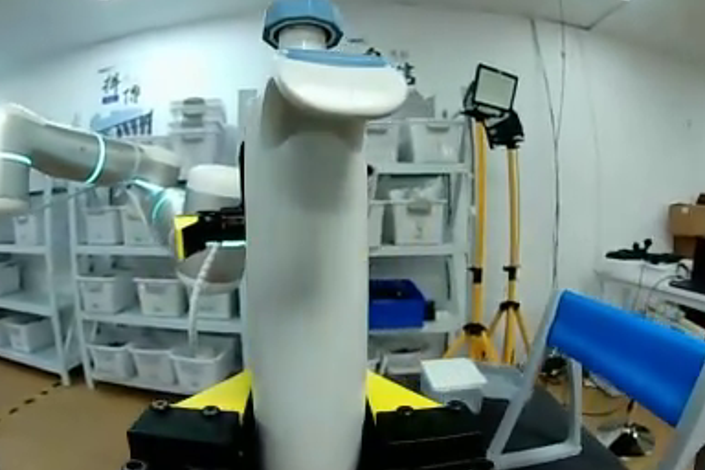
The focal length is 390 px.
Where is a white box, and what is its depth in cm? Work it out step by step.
Location: (419, 221)
Edges: (418, 199), (418, 245)
Span in pixels = 245 - 199 = 46 px
Actual span ~ 23.9 cm
Depth = focal length * actual span / span in pixels = 390 * 23.9 / 46 = 202.6 cm
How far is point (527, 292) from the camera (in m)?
2.359
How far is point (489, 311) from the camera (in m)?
2.378
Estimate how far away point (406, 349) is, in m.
2.309
